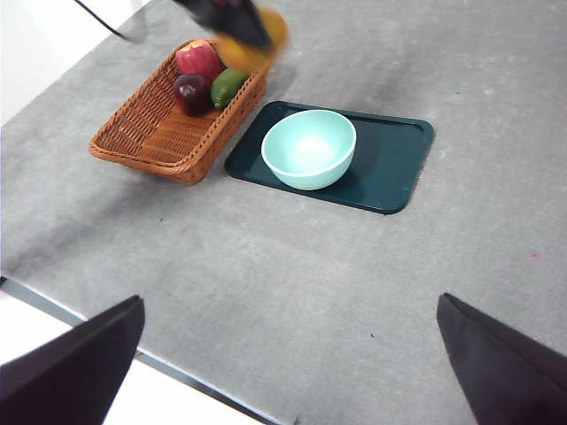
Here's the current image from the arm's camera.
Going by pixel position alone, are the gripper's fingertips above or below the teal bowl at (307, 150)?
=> In the image, the gripper's fingertips are below the teal bowl at (307, 150).
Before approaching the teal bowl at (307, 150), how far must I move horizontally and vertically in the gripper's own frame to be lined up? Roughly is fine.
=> It's 2 centimetres right and 5 centimetres down.
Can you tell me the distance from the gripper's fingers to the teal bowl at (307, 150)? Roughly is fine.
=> Distance is 45 centimetres.
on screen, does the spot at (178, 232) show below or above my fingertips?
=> The spot at (178, 232) appears above the fingertips in the photo.
